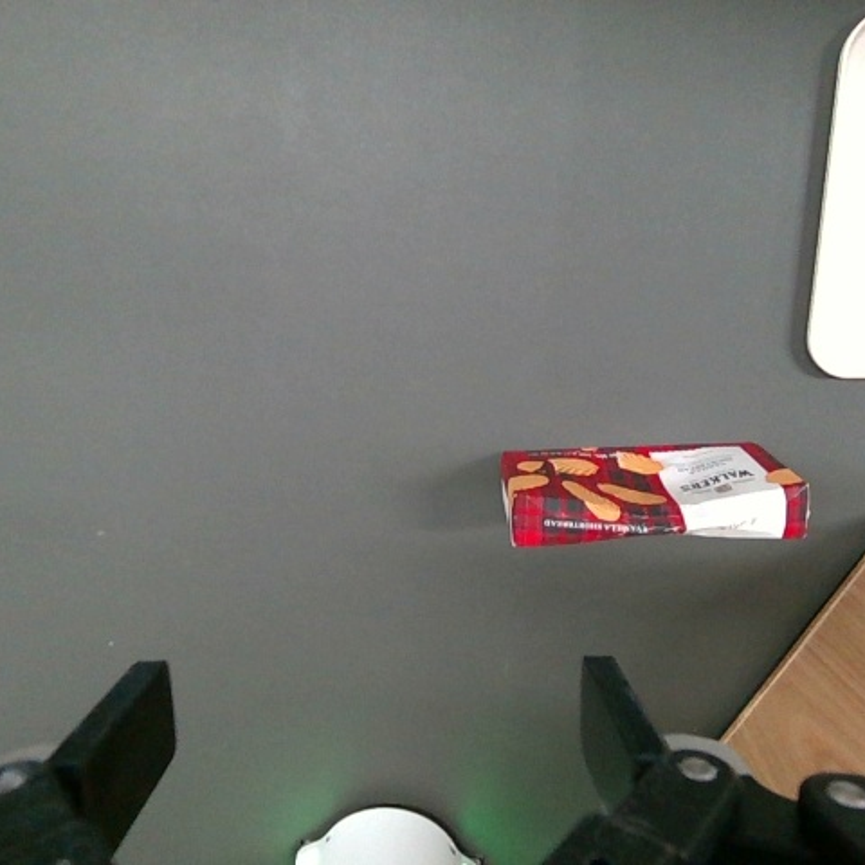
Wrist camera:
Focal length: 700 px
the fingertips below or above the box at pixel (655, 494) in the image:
below
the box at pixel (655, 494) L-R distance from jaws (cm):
right 18.6
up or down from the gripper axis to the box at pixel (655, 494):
down
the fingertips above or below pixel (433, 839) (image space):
above
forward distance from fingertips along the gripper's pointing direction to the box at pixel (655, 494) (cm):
35.0
